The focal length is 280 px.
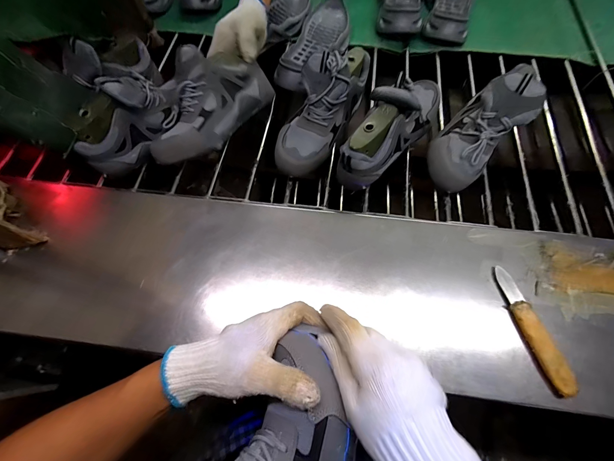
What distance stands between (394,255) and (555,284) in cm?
22.6

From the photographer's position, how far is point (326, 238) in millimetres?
427

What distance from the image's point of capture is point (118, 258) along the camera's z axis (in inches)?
16.69

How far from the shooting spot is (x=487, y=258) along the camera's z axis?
0.408m

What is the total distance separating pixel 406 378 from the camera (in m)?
0.238

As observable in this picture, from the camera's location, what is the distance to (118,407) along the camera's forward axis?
26.2cm

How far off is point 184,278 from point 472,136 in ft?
1.656

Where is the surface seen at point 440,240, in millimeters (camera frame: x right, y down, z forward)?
(199, 14, 417)

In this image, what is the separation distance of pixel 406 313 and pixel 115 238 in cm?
45.8

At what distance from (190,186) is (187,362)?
0.601 meters

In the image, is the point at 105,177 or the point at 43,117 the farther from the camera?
the point at 105,177

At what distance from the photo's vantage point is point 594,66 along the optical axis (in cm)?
61.2

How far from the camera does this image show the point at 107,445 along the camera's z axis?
259 mm

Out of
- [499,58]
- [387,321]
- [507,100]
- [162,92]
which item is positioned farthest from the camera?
[499,58]

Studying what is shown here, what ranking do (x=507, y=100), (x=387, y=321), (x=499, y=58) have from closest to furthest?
(x=387, y=321), (x=507, y=100), (x=499, y=58)

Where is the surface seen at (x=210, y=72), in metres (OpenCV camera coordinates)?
(-0.163, -0.266, 0.470)

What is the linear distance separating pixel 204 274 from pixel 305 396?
238 mm

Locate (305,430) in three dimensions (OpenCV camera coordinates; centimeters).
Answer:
(-0.1, 18.1, 25.3)

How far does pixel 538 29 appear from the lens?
66.8cm

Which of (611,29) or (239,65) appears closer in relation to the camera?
(239,65)

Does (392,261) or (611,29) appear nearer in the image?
(392,261)

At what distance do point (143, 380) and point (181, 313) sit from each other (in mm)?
119

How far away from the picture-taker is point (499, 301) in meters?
0.386
